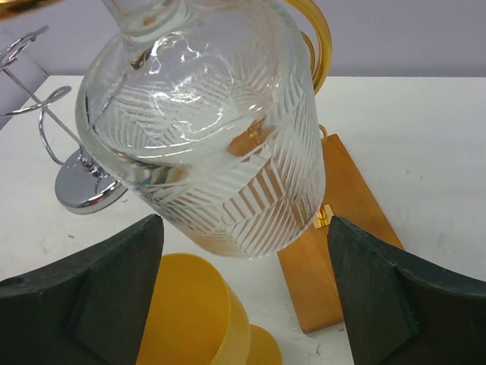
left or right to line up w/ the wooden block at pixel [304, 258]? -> My answer: right.
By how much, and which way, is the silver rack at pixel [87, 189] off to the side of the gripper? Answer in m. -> My estimate is 0.250 m left.
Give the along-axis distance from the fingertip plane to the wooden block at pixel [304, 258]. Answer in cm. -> Approx. 7.7 cm.
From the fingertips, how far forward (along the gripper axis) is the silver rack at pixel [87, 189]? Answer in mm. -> 235 mm or so.
